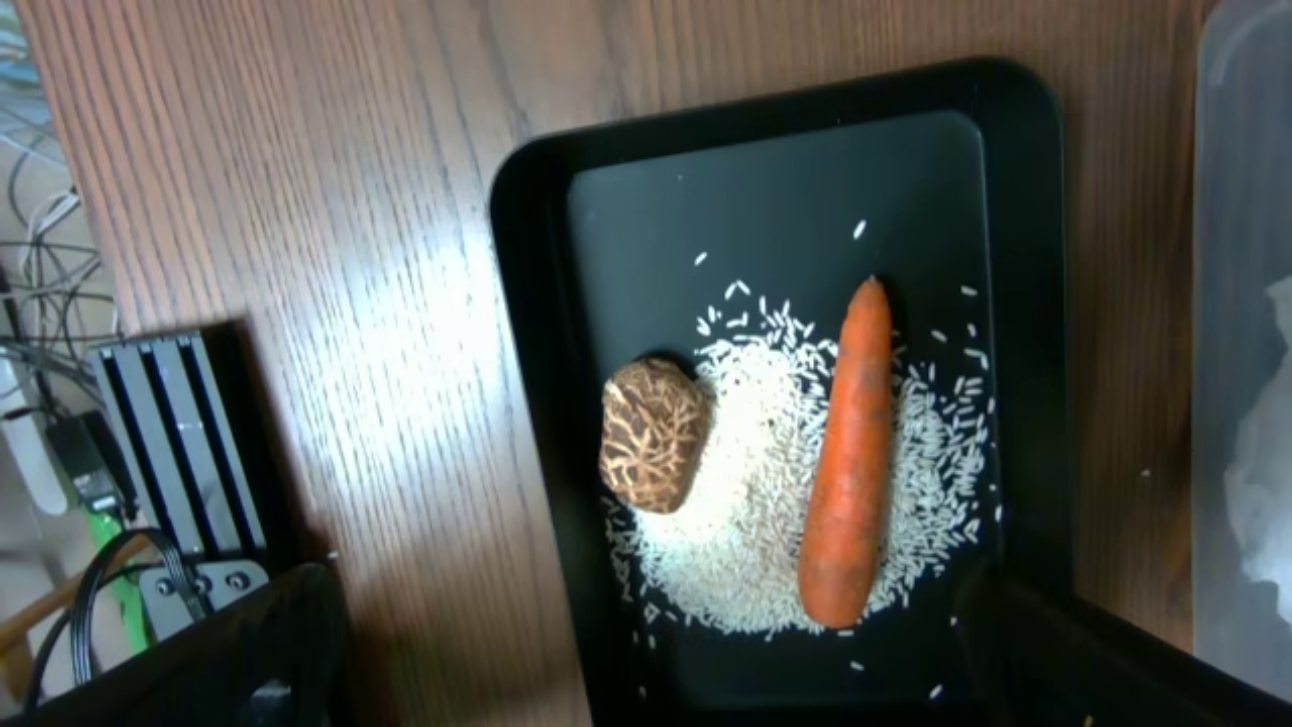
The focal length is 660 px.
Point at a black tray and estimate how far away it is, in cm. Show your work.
Position in the image: (921, 150)
Edge pixels: (543, 467), (1064, 374)
Size in the image = √((1064 - 543)² + (467 - 374)²) = 529 px
Real size ≈ 18.9 cm
Distance = focal length · real size / size in the image = 660 · 18.9 / 529 = 23.6 cm
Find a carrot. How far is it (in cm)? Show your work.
Position in the image: (844, 511)
Edge pixels: (829, 627), (878, 283)
Size in the image = √((878 - 829)² + (627 - 283)²) = 347 px
Real size ≈ 13.6 cm
Distance = focal length · real size / size in the image = 660 · 13.6 / 347 = 25.9 cm
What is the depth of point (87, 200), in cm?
29.1
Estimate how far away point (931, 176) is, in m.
0.240
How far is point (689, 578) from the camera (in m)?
0.292
